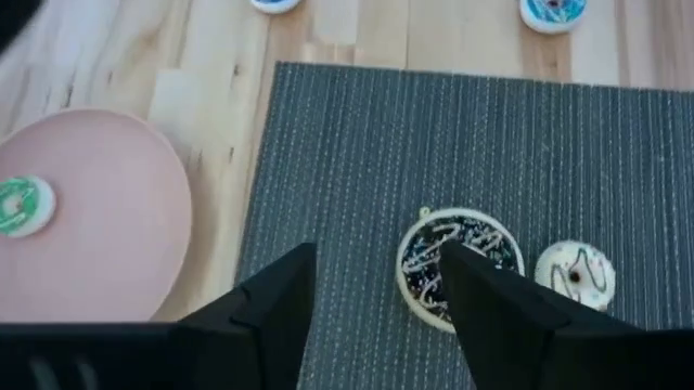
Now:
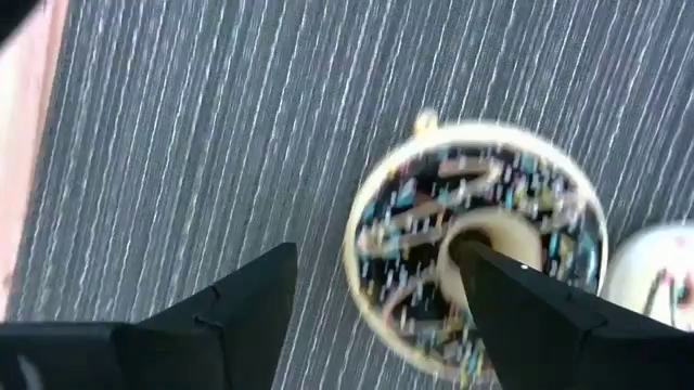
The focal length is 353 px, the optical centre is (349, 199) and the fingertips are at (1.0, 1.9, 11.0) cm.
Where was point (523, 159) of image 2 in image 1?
[468, 221]
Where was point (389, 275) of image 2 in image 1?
[420, 280]
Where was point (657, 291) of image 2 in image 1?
[555, 275]
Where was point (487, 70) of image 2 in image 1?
[449, 183]
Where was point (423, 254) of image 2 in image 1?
[433, 268]
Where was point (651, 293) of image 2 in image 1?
[552, 276]
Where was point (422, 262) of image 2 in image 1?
[433, 272]
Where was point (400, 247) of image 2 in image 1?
[422, 266]
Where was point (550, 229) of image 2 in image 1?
[487, 249]
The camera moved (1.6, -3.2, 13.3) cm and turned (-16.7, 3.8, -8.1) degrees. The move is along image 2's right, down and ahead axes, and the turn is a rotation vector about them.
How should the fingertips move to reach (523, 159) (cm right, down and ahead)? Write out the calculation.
Same point in image 1: (468, 221)
Lens distortion: small
Without the rotation = (468, 221) rotated by (16.7, -3.8, 8.1) degrees = (447, 133)
Shift in x = 447 - 523 = -76 px
Pixels from centre = 447 - 349 = 98 px
Depth = (focal length * move right - pixels from centre * move ahead) / shift = (353 * 1.6 - 98 * 13.3) / (-76) = (564.8 - 1303.4) / (-76) = -738.6 / (-76) = 9.7 cm
Right of the camera = (x - centre x) * depth / focal length = (523 - 349) * 9.7 / 353 = 4.8 cm
Down from the camera = (y - centre y) * depth / focal length = (159 - 199) * 9.7 / 353 = -1.1 cm
Offset = (right, down, depth) - fingertips = (4.8, -1.1, 9.7) - (1.0, 1.9, 11.0) = (3.8, -3.0, -1.3) cm
Is that point where the fingertips would close? no
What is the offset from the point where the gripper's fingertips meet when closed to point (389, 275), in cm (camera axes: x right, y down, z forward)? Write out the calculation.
Same point in image 1: (420, 280)
Lens distortion: small
Without the rotation = (420, 280) rotated by (16.7, -3.8, 8.1) degrees = (390, 183)
Shift in y = 183 - 275 = -92 px
Pixels from centre = 183 - 199 = -16 px
Depth = (focal length * move down - pixels from centre * move ahead) / shift = (353 * (-3.2) - (-16) * 13.3) / (-92) = (-1129.6 - (-212.8)) / (-92) = -916.8 / (-92) = 10.0 cm
Right of the camera = (x - centre x) * depth / focal length = (389 - 349) * 10.0 / 353 = 1.1 cm
Down from the camera = (y - centre y) * depth / focal length = (275 - 199) * 10.0 / 353 = 2.2 cm
Offset = (right, down, depth) - fingertips = (1.1, 2.2, 10.0) - (1.0, 1.9, 11.0) = (0.1, 0.3, -1.0) cm
Is that point where the fingertips would close? yes
